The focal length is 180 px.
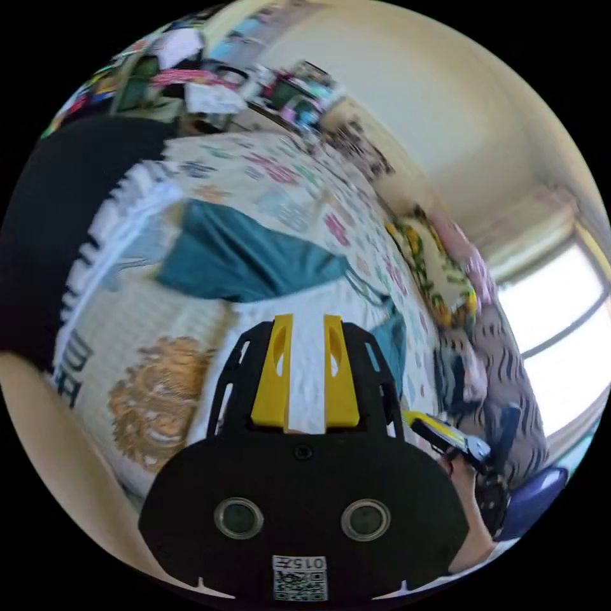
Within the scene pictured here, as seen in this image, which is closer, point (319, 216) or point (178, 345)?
point (178, 345)

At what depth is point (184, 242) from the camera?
0.732 feet

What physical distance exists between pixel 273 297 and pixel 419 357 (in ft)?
2.160

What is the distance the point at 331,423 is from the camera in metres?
0.060

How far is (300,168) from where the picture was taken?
2.253ft

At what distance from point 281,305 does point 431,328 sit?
3.648ft

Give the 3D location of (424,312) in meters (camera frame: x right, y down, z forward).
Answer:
(0.744, 0.005, 1.023)

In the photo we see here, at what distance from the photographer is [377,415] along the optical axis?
0.061 m

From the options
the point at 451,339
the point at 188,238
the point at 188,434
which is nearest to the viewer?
the point at 188,434

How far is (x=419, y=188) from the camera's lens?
1.546 meters

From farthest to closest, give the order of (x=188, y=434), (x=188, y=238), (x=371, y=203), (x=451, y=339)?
(x=371, y=203)
(x=451, y=339)
(x=188, y=238)
(x=188, y=434)

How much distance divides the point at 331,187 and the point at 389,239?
0.555 m

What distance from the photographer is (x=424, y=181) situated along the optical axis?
148.2 centimetres

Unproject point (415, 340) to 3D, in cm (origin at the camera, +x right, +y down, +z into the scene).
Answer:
(44.9, 12.4, 67.7)

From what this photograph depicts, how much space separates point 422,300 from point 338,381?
1.305m

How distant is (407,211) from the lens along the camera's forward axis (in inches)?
68.66

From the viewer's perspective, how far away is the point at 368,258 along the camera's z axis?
2.168 feet

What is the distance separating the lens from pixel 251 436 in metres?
0.049

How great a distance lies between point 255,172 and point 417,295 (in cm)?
111.6

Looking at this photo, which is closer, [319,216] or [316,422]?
[316,422]

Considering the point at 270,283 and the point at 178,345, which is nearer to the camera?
the point at 178,345

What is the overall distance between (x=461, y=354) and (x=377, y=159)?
5.954ft

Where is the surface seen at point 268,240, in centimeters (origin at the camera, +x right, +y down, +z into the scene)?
(-8.1, -13.7, 32.8)
